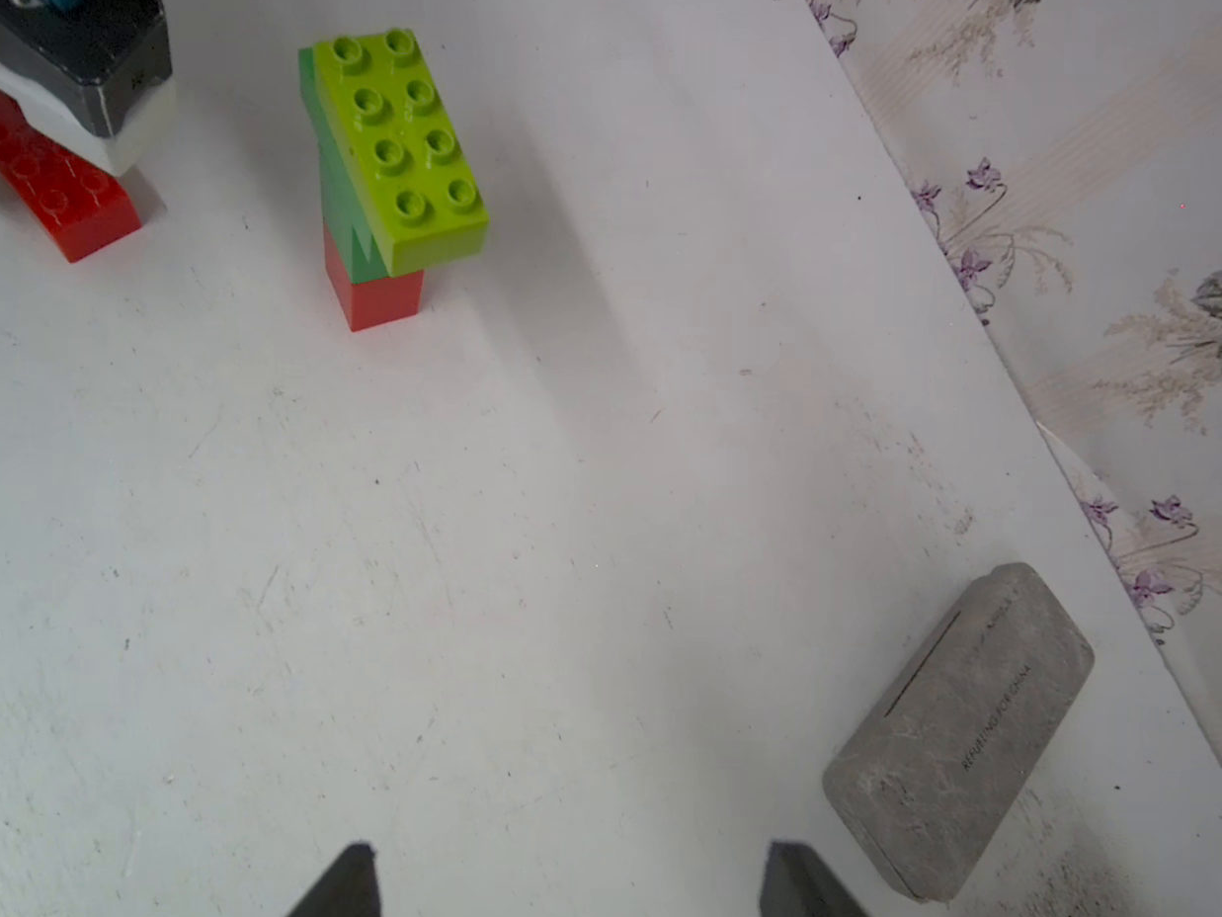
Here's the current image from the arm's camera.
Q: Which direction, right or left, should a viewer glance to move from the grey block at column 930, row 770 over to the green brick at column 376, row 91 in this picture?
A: left
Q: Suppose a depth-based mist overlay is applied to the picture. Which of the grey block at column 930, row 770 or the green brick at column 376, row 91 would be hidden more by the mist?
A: the grey block
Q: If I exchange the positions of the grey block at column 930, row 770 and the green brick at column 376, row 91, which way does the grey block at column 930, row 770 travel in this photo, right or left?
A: left
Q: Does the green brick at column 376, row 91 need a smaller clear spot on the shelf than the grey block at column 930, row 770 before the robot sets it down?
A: yes
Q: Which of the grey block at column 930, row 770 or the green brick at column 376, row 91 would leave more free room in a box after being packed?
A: the green brick
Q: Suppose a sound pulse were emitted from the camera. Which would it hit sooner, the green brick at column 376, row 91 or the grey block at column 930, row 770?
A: the green brick
